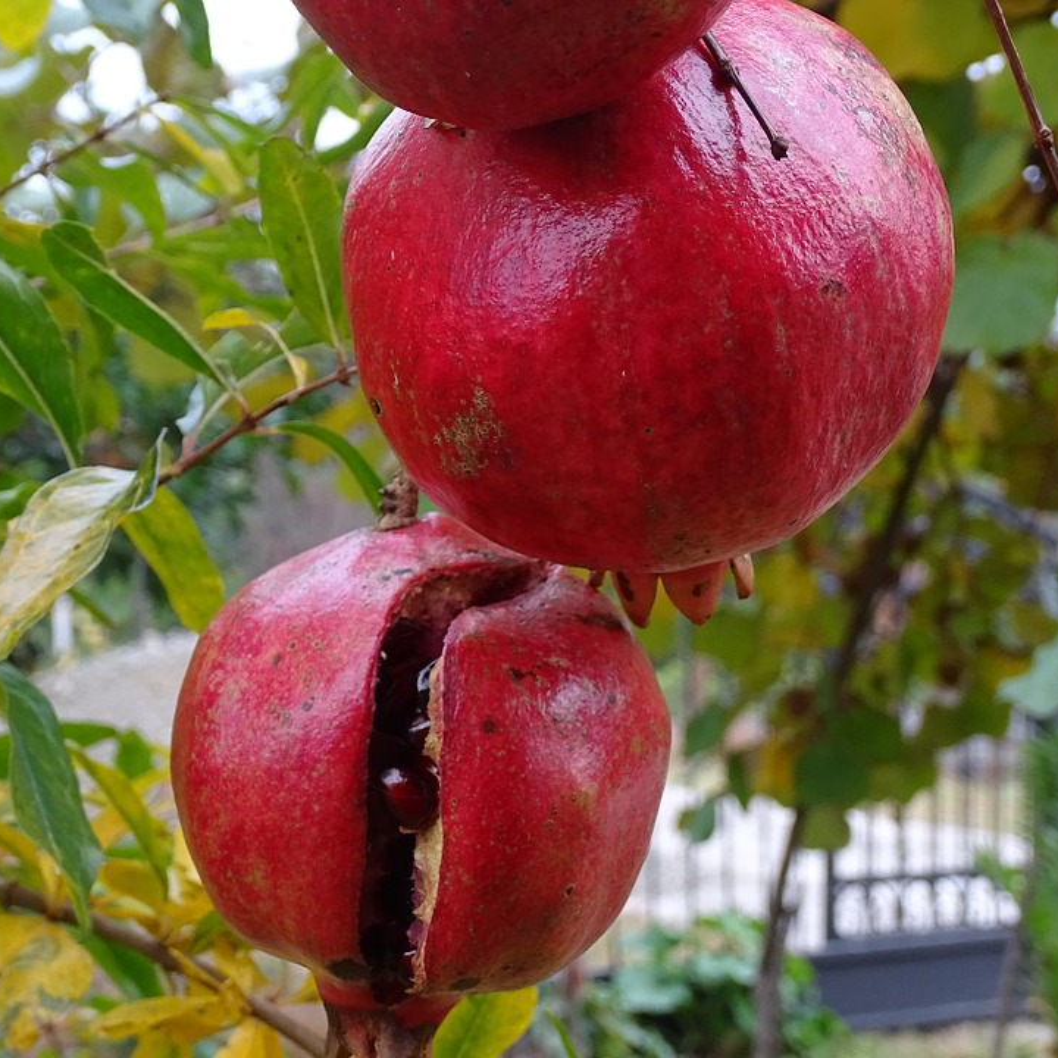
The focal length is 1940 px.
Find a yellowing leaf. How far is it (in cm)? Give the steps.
Location: (152, 1016)
Opposite edges: (91, 1026), (218, 999)
Size in the image = sqrt((218 - 91)**2 + (1026 - 999)**2) = 130 px
Actual size ~ 2.5 cm
Depth = focal length * actual size / size in the image = 1940 * 2.5 / 130 = 37.3 cm
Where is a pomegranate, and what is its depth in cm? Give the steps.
Location: (418, 772)
Opposite edges: (360, 1055), (466, 531)
Size in the image = sqrt((466 - 360)**2 + (1055 - 531)**2) = 535 px
Actual size ~ 8.5 cm
Depth = focal length * actual size / size in the image = 1940 * 8.5 / 535 = 30.8 cm
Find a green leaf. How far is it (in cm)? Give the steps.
Location: (49, 785)
Opposite edges: (9, 667), (83, 916)
Size in the image = sqrt((83 - 9)**2 + (916 - 667)**2) = 260 px
Actual size ~ 4.8 cm
Depth = focal length * actual size / size in the image = 1940 * 4.8 / 260 = 35.8 cm
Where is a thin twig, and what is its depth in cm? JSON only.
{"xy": [63, 155], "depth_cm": 51.4}
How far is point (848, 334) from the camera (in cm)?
26.7
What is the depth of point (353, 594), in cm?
31.4
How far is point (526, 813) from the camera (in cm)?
30.0
